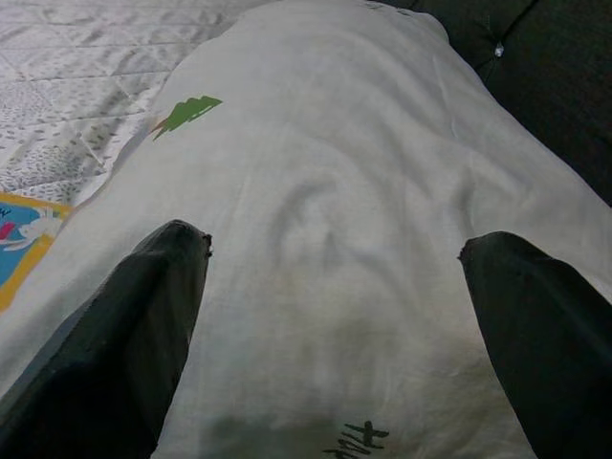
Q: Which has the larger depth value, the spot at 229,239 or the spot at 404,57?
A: the spot at 404,57
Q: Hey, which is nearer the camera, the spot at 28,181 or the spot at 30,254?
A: the spot at 30,254
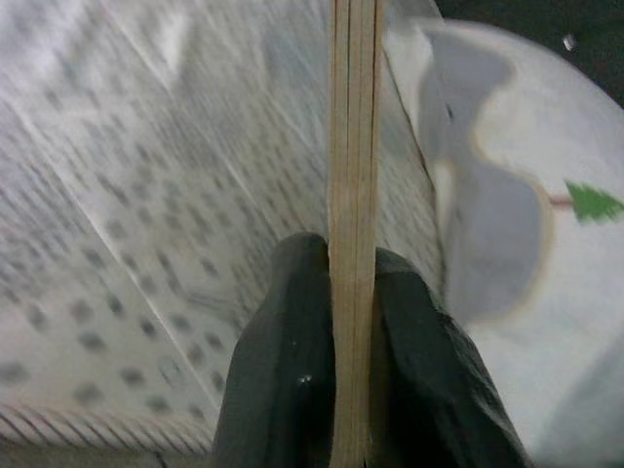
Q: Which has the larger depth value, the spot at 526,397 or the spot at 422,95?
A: the spot at 422,95
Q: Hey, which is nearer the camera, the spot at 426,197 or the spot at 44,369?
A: the spot at 44,369
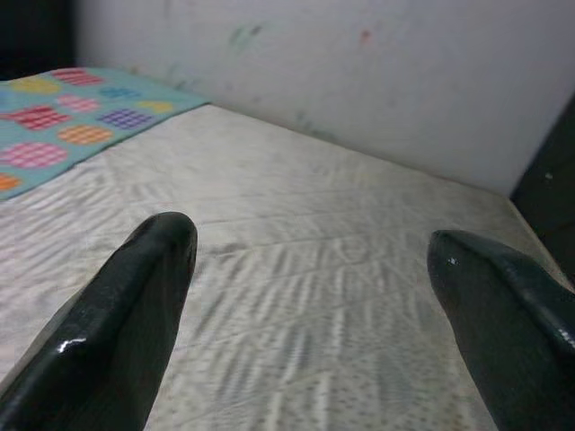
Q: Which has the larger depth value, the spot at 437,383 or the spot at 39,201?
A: the spot at 39,201
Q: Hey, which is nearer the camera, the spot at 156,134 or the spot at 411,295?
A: the spot at 411,295
